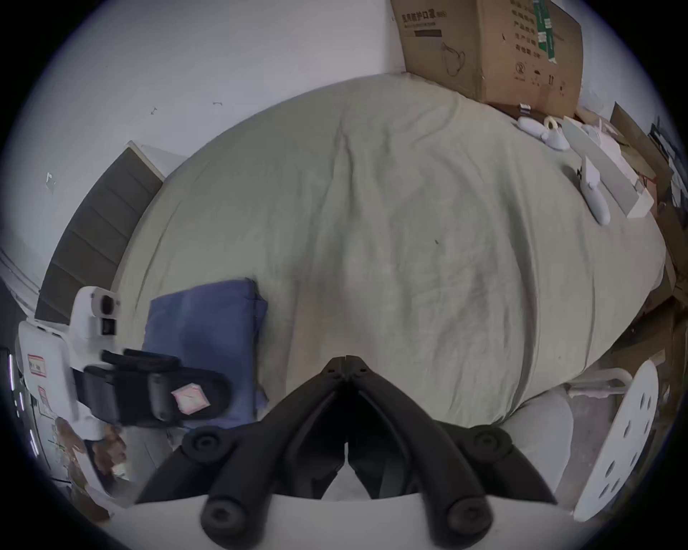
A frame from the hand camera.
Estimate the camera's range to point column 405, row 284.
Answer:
18 cm from the camera.
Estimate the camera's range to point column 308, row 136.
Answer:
38 cm from the camera.
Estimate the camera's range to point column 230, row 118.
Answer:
73 cm from the camera.
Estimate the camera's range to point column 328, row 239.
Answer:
23 cm from the camera.
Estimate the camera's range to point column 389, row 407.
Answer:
6 cm from the camera.
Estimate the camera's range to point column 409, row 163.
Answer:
25 cm from the camera.
